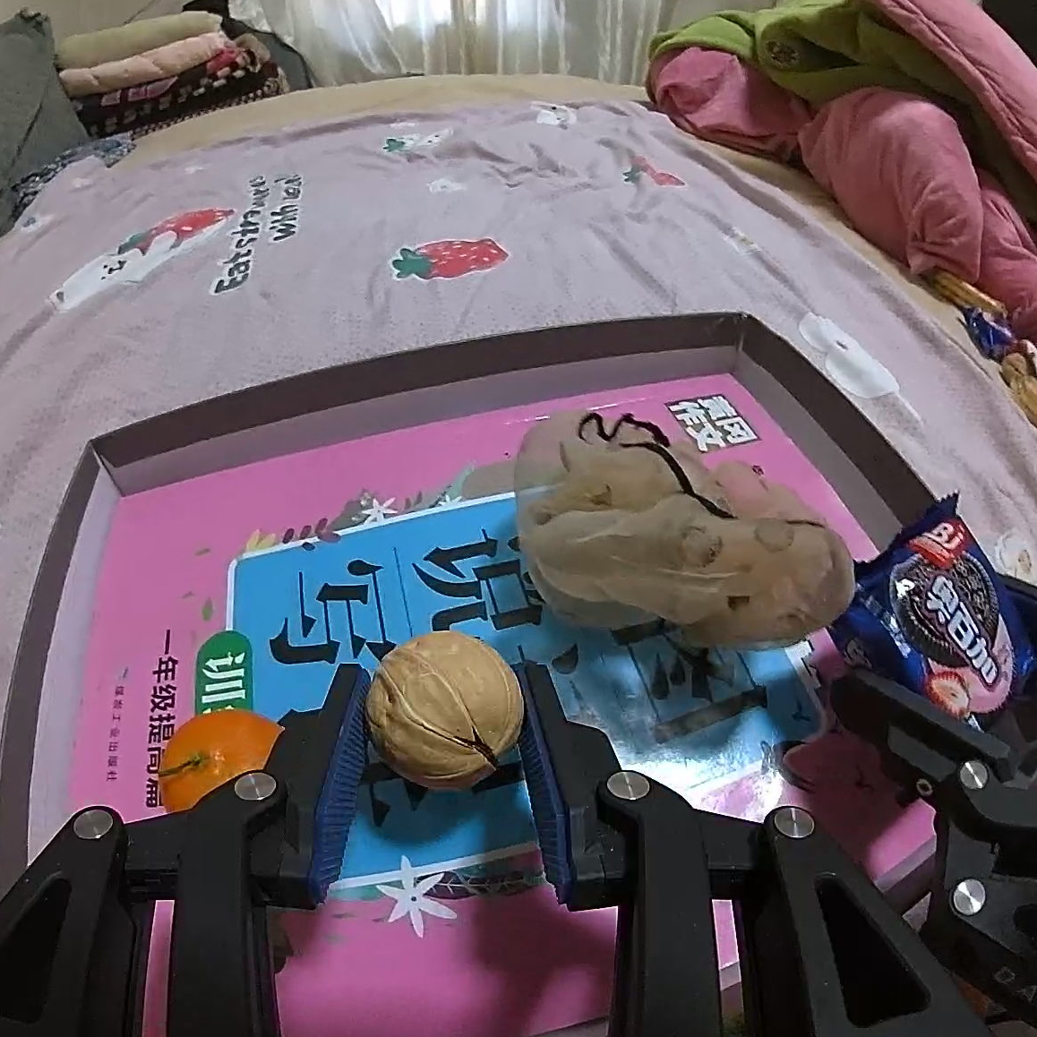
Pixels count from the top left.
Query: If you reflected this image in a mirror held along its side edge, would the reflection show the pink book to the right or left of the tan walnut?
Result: right
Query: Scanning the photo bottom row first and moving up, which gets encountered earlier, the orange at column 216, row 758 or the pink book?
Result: the orange
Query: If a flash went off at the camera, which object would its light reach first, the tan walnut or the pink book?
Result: the tan walnut
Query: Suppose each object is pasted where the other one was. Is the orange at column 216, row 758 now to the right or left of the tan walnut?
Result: right
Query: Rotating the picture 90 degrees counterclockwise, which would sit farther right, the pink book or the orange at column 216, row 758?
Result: the orange
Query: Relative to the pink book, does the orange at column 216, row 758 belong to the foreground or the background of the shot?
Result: the foreground
